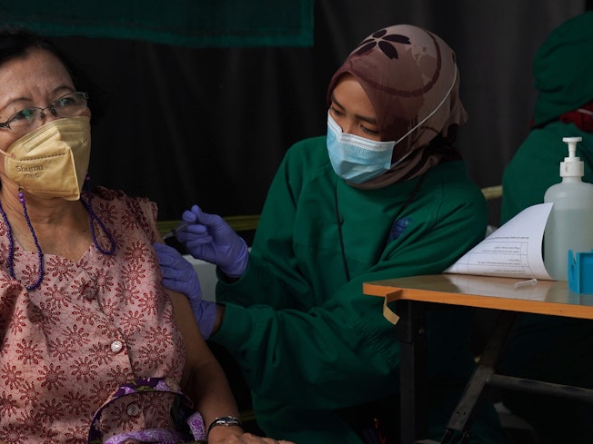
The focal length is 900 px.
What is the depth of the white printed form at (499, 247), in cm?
210.5
